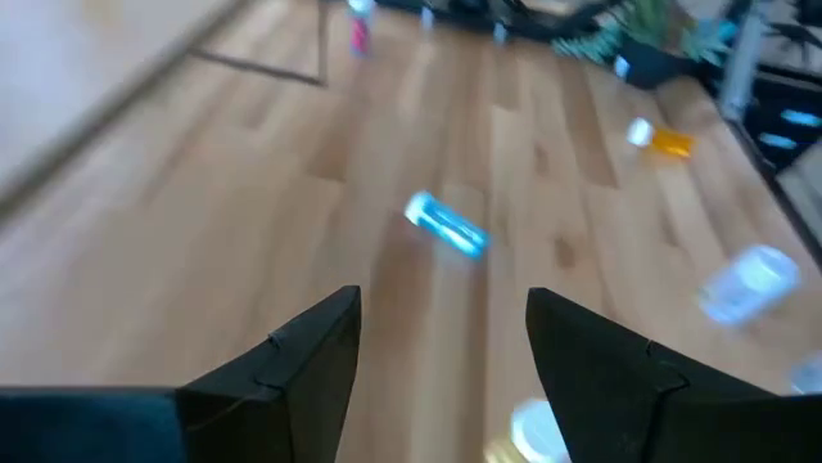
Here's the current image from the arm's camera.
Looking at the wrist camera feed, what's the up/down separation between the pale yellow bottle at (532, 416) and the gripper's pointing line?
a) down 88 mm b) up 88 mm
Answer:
a)
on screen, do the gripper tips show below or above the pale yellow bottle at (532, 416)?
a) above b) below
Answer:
a)
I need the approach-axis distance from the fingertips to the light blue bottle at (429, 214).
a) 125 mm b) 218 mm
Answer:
b)
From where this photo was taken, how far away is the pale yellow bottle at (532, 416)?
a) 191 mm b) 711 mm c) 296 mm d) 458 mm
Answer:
a)
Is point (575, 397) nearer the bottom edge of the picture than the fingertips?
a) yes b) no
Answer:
a)
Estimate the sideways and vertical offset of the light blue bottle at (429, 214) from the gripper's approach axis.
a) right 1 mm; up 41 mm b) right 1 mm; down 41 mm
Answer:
b)
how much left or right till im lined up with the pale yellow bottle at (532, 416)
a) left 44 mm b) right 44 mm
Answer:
b)
